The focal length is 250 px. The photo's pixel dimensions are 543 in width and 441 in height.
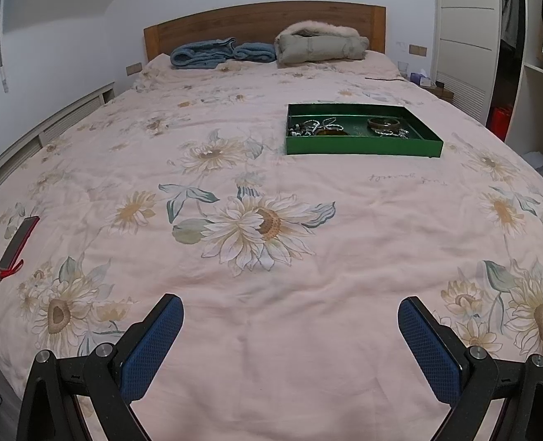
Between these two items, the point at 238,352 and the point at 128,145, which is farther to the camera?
the point at 128,145

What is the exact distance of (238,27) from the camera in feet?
4.729

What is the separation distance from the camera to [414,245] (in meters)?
0.250

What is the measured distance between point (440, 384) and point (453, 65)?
6.863 ft

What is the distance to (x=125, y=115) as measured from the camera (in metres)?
0.875

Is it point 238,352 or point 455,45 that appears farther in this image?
point 455,45

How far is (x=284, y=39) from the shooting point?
47.79 inches

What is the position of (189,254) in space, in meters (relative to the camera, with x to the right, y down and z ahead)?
(-0.090, 0.037, 0.266)

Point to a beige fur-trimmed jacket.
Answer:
[320,44]

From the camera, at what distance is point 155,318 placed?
0.084 metres

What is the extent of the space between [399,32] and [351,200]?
1960 mm

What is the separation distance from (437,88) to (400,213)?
171.8 centimetres

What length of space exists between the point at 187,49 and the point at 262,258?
5.272ft

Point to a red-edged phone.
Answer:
(16, 244)

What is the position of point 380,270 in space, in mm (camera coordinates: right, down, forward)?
(108, 50, 233)

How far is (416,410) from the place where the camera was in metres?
0.129

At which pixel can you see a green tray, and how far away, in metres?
(363,146), 0.405 metres

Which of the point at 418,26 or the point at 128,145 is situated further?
the point at 418,26

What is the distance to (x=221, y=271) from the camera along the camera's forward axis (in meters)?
0.248

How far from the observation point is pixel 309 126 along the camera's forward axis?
512 mm
